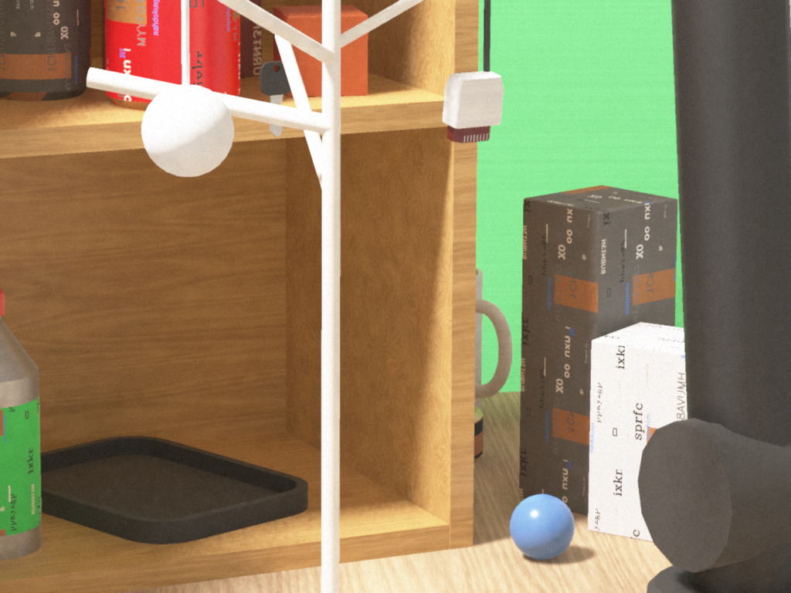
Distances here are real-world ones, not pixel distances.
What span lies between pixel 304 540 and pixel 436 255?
0.629 feet

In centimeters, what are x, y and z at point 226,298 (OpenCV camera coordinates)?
(-11.3, 0.1, 227.0)

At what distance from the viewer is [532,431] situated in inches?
86.24

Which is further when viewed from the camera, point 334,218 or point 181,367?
point 181,367

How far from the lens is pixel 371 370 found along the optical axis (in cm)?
217.2

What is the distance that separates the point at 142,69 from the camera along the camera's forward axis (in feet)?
6.466

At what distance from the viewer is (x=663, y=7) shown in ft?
8.561

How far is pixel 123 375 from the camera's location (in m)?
2.248

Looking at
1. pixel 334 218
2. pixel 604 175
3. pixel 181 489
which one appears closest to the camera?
pixel 334 218

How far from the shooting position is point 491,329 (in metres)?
2.653

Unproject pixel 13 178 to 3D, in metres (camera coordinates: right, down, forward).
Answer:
(-0.248, -0.076, 2.188)

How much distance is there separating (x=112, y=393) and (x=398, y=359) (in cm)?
22.3

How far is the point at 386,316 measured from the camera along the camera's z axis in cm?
214.4

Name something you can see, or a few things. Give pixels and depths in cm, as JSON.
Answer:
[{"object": "ball", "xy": [542, 526], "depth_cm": 204.8}, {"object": "tray", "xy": [163, 490], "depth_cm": 214.8}]

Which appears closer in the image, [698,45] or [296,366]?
[698,45]

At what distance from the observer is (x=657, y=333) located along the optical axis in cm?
212.3

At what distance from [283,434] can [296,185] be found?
0.571 feet

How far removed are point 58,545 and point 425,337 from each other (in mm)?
261
